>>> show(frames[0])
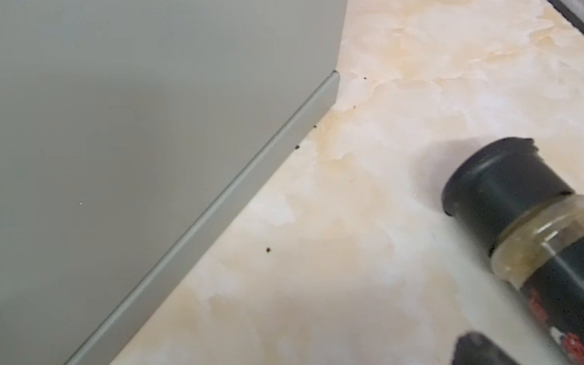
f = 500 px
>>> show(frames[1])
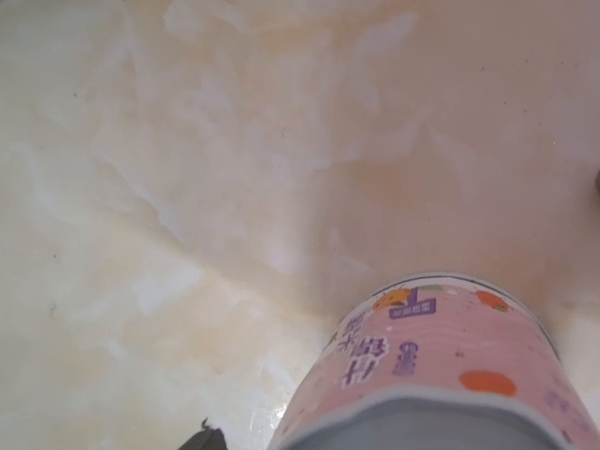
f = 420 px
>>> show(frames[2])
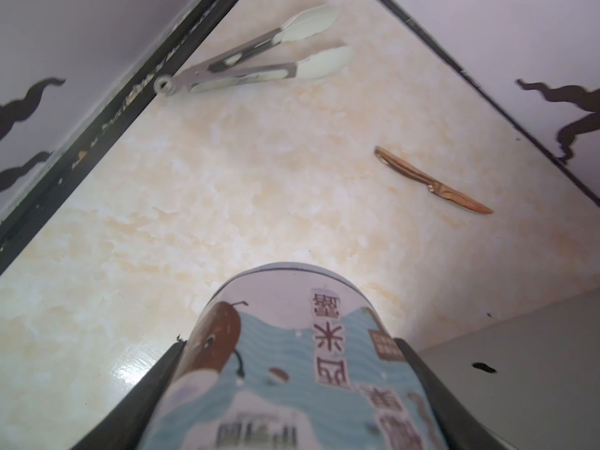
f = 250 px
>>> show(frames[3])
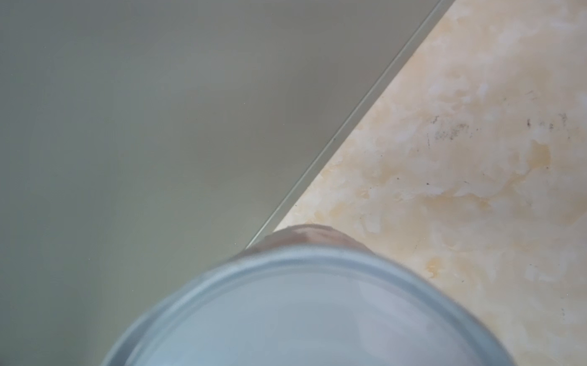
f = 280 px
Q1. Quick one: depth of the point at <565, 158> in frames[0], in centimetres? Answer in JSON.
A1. {"value_cm": 25.7}

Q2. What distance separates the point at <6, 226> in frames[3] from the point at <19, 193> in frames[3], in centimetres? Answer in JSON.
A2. {"value_cm": 1.5}

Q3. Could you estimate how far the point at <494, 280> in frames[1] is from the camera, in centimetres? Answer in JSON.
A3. {"value_cm": 11.0}

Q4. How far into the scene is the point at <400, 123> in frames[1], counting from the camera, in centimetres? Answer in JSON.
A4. {"value_cm": 11.2}

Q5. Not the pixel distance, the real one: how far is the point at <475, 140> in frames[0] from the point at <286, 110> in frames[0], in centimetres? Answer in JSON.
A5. {"value_cm": 9.8}

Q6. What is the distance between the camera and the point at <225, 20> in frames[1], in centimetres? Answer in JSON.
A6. {"value_cm": 12.2}

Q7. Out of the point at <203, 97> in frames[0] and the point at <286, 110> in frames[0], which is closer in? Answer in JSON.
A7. {"value": "point at <203, 97> in frames[0]"}

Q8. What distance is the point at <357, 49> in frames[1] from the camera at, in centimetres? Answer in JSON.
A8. {"value_cm": 11.2}

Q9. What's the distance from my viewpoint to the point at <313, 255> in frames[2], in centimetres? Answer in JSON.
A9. {"value_cm": 32.1}

